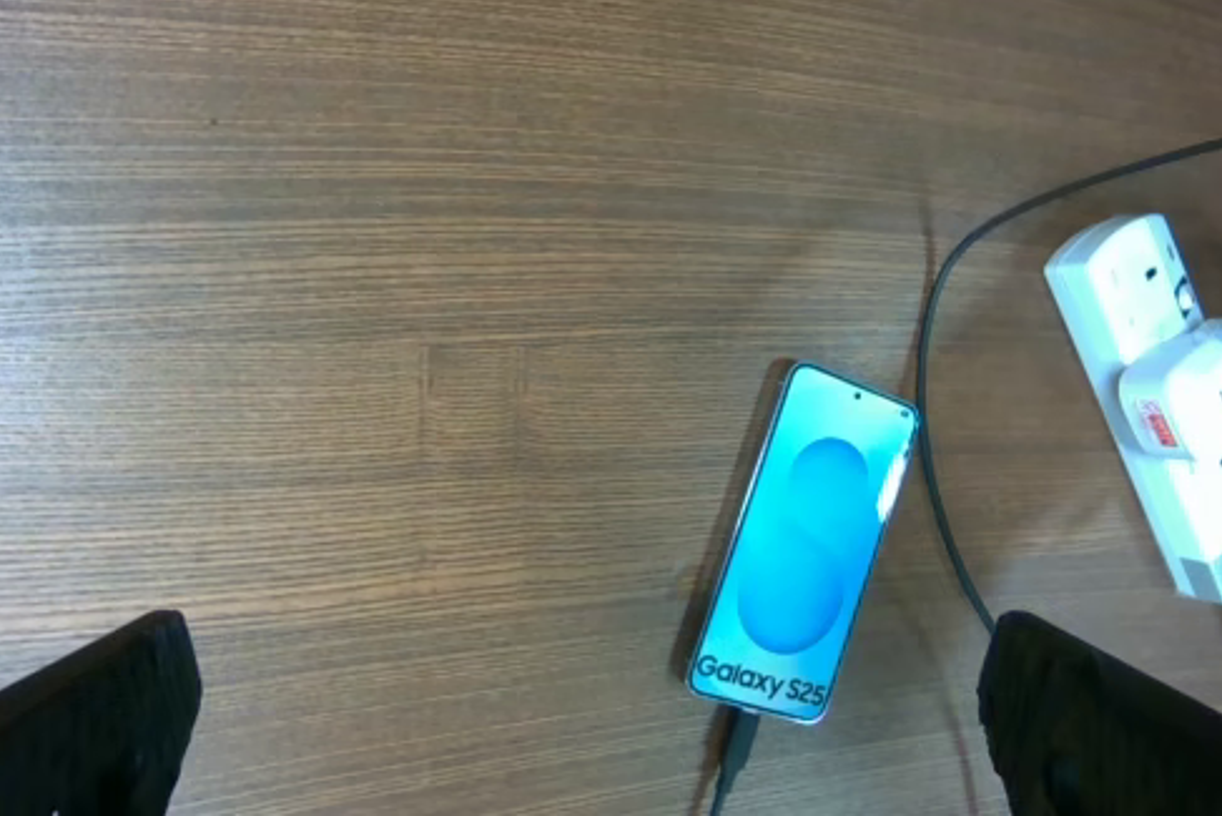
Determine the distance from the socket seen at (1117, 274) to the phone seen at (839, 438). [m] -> 0.158 meters.
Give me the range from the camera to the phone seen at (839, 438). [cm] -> 35.1 centimeters.
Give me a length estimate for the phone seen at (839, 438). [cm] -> 14.5 centimeters.
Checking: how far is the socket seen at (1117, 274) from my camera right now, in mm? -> 375 millimeters.
